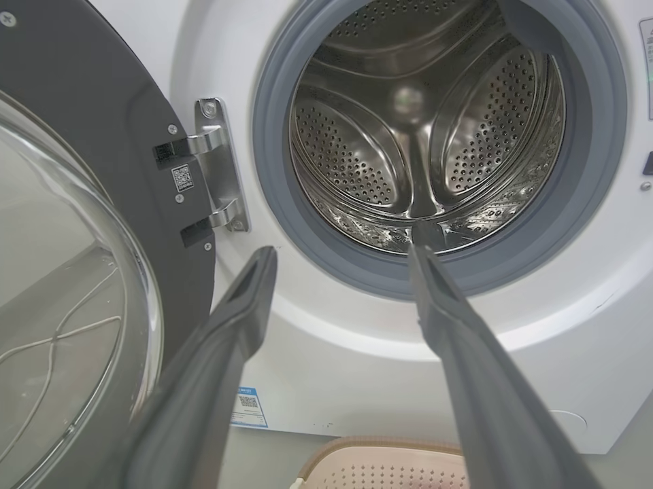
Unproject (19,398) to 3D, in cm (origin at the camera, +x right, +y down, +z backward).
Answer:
(-21.9, 11.0, -24.6)

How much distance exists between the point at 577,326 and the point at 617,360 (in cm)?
8.5

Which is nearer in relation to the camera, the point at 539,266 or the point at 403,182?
the point at 539,266

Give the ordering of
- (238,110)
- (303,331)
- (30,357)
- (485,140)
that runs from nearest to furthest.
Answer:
(30,357) < (238,110) < (303,331) < (485,140)

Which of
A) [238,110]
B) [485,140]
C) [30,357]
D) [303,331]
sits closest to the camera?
[30,357]

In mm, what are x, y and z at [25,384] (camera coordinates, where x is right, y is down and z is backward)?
(-215, 100, -248)

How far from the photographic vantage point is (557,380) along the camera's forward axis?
0.40 metres

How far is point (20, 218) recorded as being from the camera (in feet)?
0.70

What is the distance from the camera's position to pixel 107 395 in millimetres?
265

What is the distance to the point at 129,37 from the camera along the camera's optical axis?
28.8 centimetres

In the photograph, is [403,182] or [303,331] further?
[403,182]

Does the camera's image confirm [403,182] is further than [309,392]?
Yes

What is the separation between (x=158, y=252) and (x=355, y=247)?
244 millimetres

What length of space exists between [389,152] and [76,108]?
570mm

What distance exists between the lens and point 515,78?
595 mm

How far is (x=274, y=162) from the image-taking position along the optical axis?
1.126 feet

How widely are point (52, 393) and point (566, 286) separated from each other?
49.0 centimetres

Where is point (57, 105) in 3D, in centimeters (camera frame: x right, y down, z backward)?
(-16.7, -8.7, -21.2)

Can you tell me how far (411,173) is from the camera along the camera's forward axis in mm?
712

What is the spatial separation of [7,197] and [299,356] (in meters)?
0.35

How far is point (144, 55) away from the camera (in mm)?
293

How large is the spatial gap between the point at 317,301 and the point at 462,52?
517 millimetres

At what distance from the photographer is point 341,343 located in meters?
0.44
